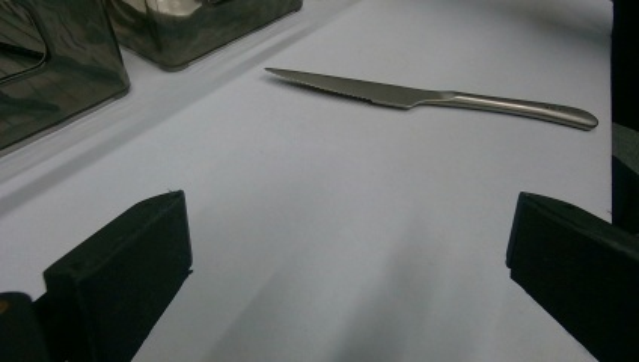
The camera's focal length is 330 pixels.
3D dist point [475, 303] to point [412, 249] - 3 centimeters
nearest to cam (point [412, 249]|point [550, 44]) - point [412, 249]
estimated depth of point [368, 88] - 22 centimeters
